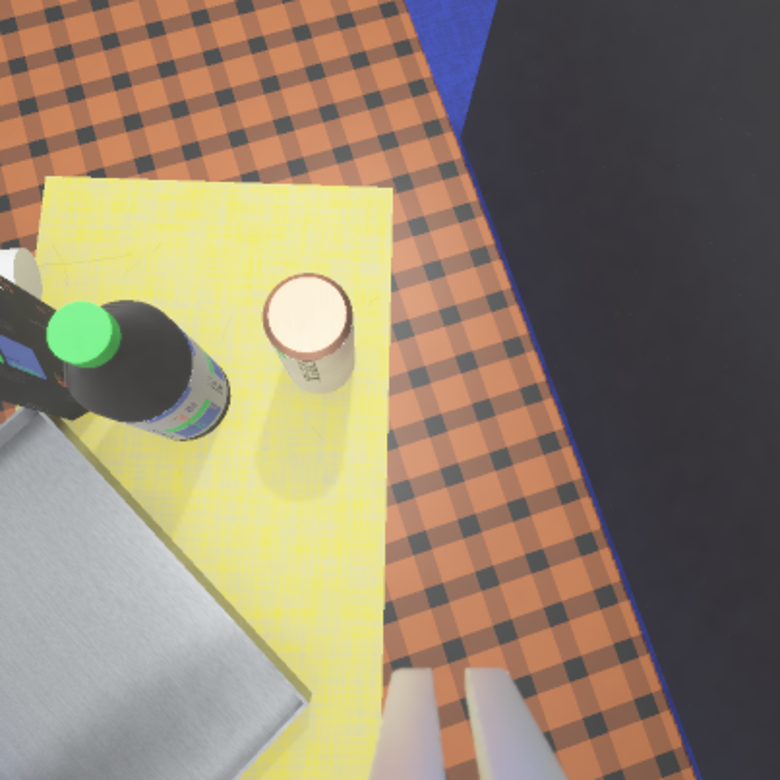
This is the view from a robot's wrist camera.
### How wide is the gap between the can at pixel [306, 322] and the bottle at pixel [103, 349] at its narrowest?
4.5 cm

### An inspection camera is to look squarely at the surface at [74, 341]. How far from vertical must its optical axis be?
0 degrees

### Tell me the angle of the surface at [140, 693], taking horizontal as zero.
0 degrees

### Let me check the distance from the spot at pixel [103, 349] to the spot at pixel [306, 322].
11.7 cm

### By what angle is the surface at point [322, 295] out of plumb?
89 degrees

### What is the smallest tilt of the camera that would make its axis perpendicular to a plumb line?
81 degrees

